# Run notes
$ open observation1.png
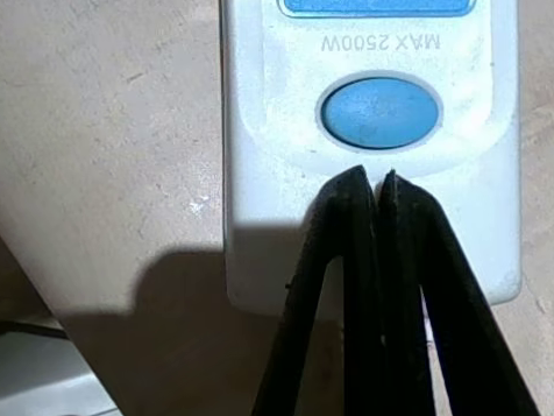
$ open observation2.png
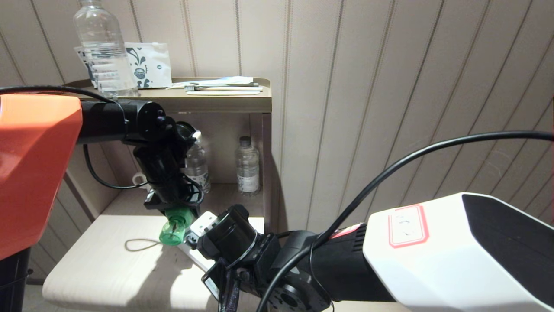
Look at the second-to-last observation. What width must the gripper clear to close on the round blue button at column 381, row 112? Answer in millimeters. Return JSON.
{"result_mm": 13}
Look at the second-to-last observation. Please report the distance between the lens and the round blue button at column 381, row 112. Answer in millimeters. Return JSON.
{"result_mm": 132}
